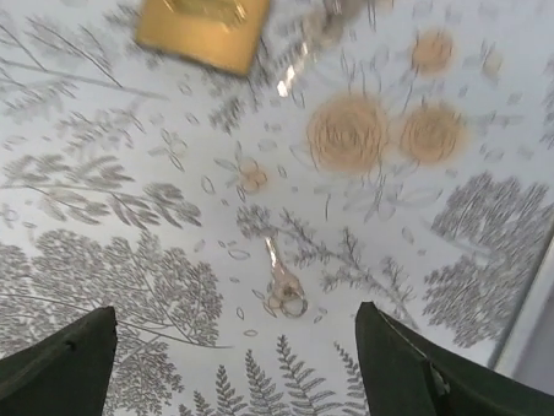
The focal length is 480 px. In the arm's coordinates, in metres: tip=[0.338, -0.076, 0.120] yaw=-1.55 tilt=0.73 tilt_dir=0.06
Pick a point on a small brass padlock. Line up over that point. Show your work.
Small brass padlock: at (206, 7)
Going straight down, the gripper lands at: (246, 264)
Gap right in the picture ≈ -0.018 m
Gap up in the picture ≈ 0.121 m
Picture right, in the arm's axes = (cos(yaw), sin(yaw)) = (cos(-1.55), sin(-1.55)) = (0.021, -1.000)
Picture up, in the arm's axes = (-sin(yaw), cos(yaw)) = (1.000, 0.021)
Move = gap right × picture right + gap up × picture up = -0.018 × (0.021, -1.000) + 0.121 × (1.000, 0.021) = (0.121, 0.021) m
New position = tip + move = (0.338, -0.076) + (0.121, 0.021) = (0.459, -0.055) m
Distance to move = √(0.121² + 0.021²) = 0.123 m
Lined up to begin with (within 0.02 m)? 0.123 ≥ 0.02, so no
